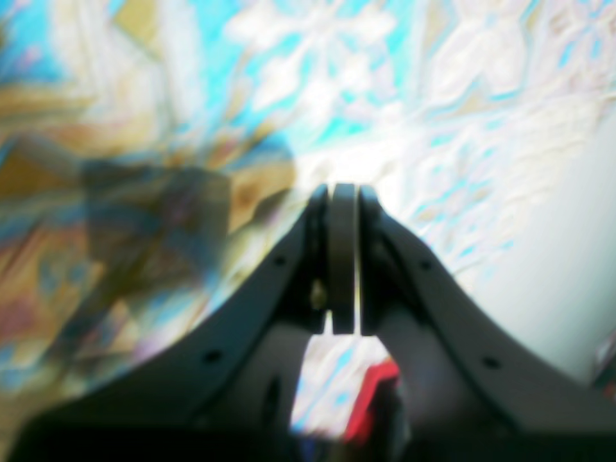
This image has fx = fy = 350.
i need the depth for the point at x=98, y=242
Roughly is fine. The depth is 12 centimetres.
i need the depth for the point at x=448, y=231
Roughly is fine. The depth is 20 centimetres.
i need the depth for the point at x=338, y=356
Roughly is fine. The depth is 20 centimetres.
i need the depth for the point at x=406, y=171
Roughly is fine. The depth is 17 centimetres.
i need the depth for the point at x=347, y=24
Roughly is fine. The depth is 13 centimetres.
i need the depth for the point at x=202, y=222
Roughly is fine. The depth is 13 centimetres.
